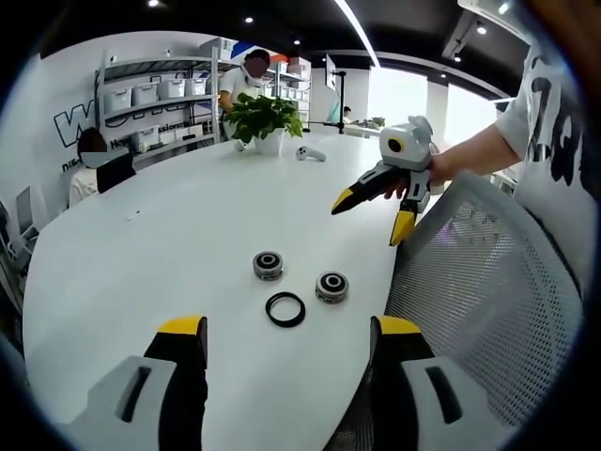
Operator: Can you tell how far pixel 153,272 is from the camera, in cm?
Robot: roughly 25.5cm
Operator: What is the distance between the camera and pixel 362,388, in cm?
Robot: roughly 14.5cm
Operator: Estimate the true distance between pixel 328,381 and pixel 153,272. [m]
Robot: roughly 0.294m
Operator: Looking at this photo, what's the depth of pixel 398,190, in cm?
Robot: roughly 31.7cm
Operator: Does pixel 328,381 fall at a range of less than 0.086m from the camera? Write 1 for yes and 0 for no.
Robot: 0
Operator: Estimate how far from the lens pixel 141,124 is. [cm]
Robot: roughly 168.4cm
